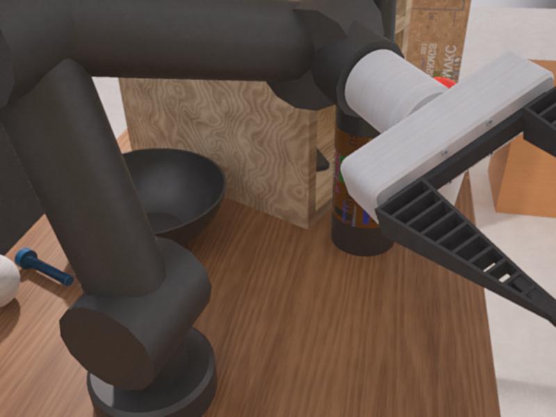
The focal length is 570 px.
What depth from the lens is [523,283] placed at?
294 millimetres

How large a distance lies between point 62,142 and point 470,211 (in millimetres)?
528

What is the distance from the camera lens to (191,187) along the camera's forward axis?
0.731 metres

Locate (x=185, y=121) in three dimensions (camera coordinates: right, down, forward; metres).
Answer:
(-0.120, -0.112, 0.735)

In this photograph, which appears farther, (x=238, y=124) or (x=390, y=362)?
(x=238, y=124)

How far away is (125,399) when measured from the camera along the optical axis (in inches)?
17.84

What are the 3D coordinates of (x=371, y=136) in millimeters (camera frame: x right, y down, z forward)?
(93, -71, 565)

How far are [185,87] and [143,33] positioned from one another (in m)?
0.350

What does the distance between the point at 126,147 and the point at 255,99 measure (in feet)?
1.043

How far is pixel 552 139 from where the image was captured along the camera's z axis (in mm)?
344

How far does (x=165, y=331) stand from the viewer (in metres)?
0.414

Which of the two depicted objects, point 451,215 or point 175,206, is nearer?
point 451,215

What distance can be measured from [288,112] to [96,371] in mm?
333

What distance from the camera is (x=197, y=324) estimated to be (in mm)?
568

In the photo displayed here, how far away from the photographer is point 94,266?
1.285ft

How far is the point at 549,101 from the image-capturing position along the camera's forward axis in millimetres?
357

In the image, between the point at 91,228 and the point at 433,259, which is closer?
the point at 433,259
